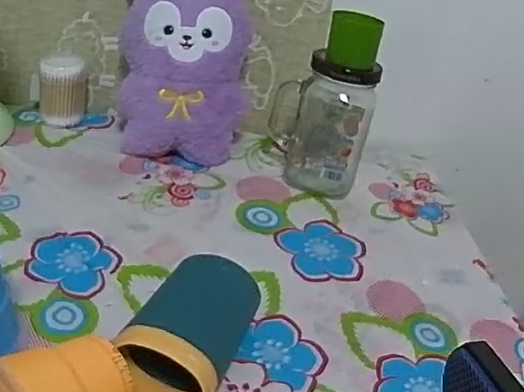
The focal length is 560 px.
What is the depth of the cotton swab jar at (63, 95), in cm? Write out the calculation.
Actual size: about 8.6 cm
Opposite edges: (63, 52), (63, 126)
Size in pixels = 126 - 52 = 74 px
Distance = focal length * actual size / size in pixels = 560 * 8.6 / 74 = 65.1 cm
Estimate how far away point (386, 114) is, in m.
0.679
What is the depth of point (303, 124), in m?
0.544
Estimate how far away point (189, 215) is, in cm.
50.7
